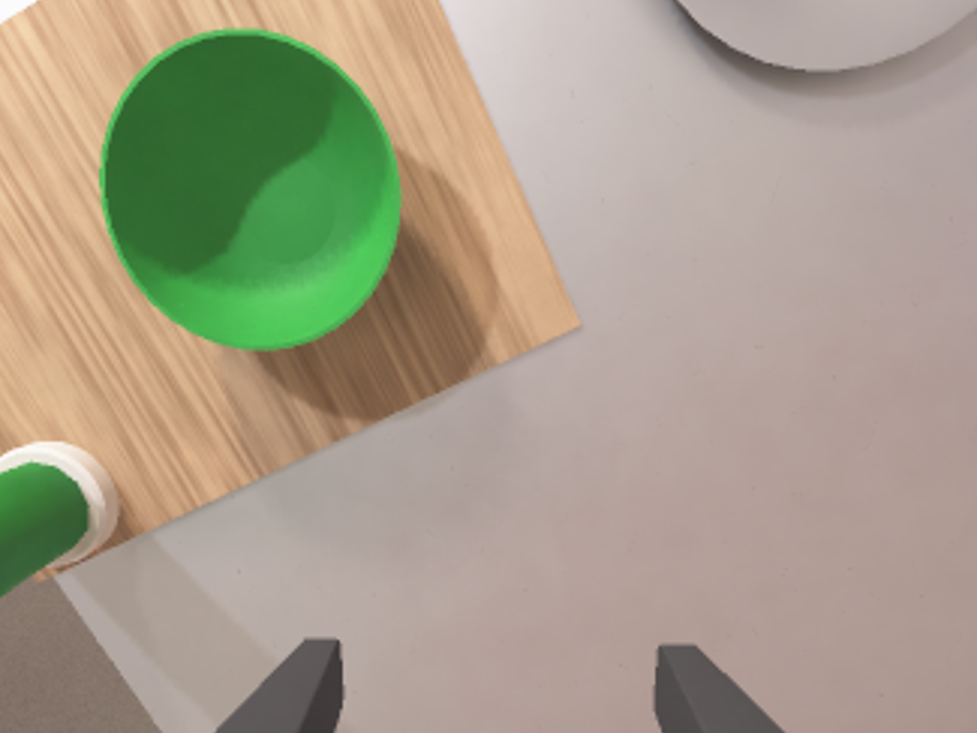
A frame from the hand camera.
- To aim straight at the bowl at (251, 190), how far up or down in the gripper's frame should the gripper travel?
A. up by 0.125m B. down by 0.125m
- A.
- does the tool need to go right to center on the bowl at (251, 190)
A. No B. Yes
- A.
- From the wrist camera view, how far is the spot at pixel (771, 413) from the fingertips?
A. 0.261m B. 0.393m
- B.
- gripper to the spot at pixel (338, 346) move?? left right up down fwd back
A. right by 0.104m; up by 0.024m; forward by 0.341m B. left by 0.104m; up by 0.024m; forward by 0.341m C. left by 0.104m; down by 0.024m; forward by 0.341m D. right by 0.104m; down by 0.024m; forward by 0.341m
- B.
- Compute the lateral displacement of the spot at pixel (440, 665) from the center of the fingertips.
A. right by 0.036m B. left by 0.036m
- B.
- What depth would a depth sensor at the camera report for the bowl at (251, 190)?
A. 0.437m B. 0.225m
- A.
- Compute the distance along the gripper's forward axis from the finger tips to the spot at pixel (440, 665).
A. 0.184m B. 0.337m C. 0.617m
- B.
